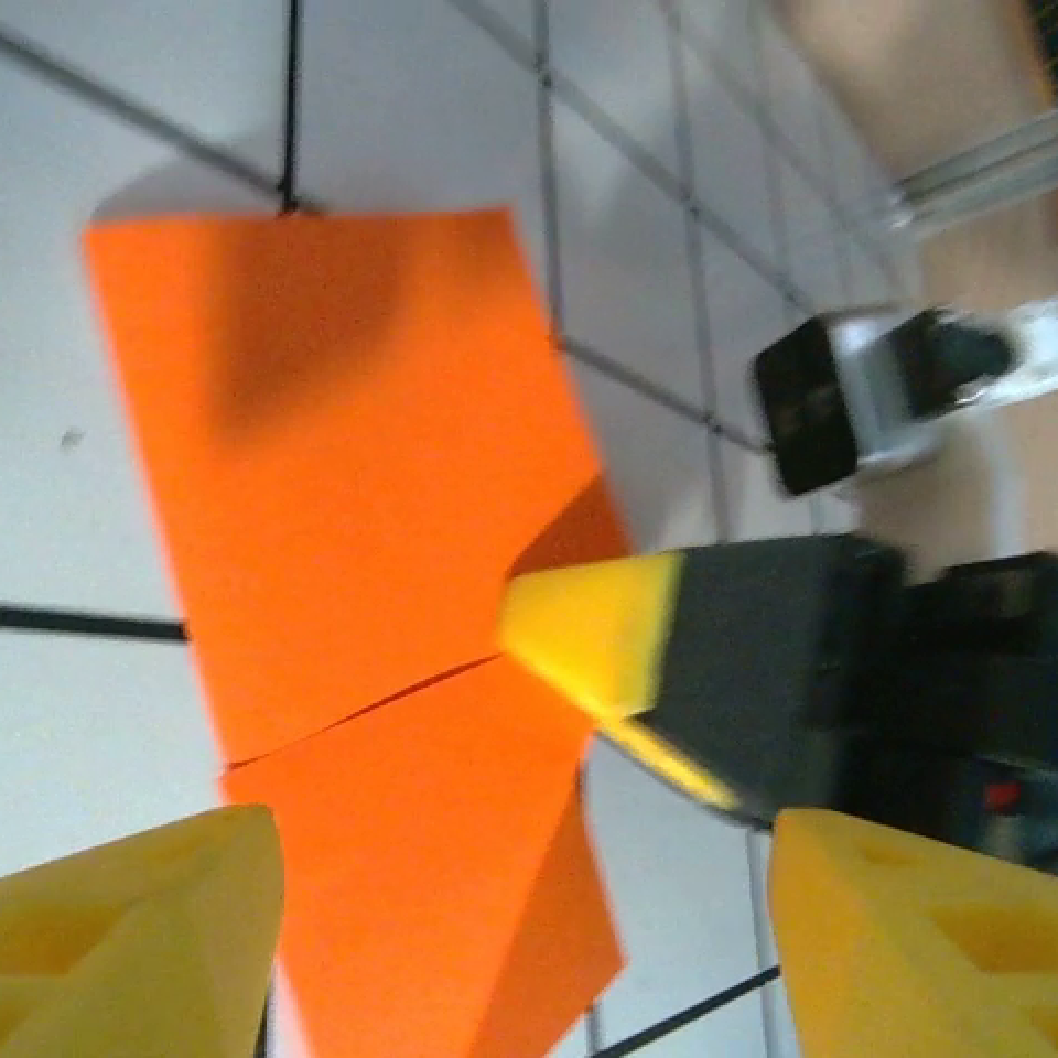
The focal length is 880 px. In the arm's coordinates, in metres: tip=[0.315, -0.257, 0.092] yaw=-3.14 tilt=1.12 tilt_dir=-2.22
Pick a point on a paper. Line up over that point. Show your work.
Paper: pixel (338, 441)
Where the gripper would land: (133, 844)
Gap right in the picture: about 0.030 m
Gap up in the picture: about 0.081 m
Picture right, in the arm's axes = (cos(yaw), sin(yaw)) = (cos(-3.14), sin(-3.14)) = (-1.000, -0.002)
Picture up, in the arm's axes = (-sin(yaw), cos(yaw)) = (0.002, -1.000)
Move = gap right * picture right + gap up * picture up = 0.030 * (-1.000, -0.002) + 0.081 * (0.002, -1.000) = (-0.030, -0.081) m
Goal = tip + move = (0.315, -0.257) + (-0.030, -0.081) = (0.285, -0.338) m
Distance to move = sqrt((-0.030)^2 + (-0.081)^2) = 0.086 m
Lined up already (within 0.02 m)? 0.086 >= 0.02, so no
